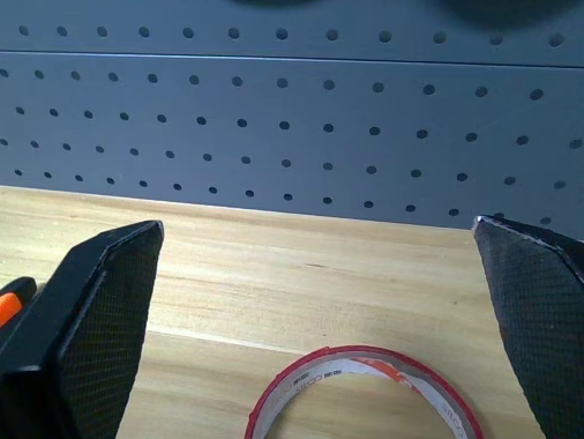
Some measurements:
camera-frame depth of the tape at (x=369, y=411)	190 millimetres
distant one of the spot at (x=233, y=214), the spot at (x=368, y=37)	the spot at (x=233, y=214)
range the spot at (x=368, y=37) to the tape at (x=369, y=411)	172 millimetres
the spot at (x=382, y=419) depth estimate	187 millimetres
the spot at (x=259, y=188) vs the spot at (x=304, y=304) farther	the spot at (x=259, y=188)
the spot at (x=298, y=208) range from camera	305 millimetres
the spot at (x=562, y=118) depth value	234 millimetres
